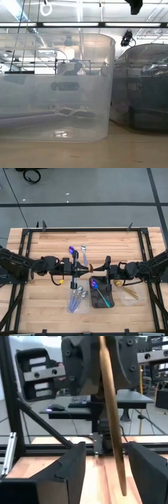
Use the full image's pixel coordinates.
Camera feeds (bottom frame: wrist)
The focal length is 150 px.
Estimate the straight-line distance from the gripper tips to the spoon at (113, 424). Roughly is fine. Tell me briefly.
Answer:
From the end effector fingertips to the spoon at (113, 424) it is 2 centimetres.
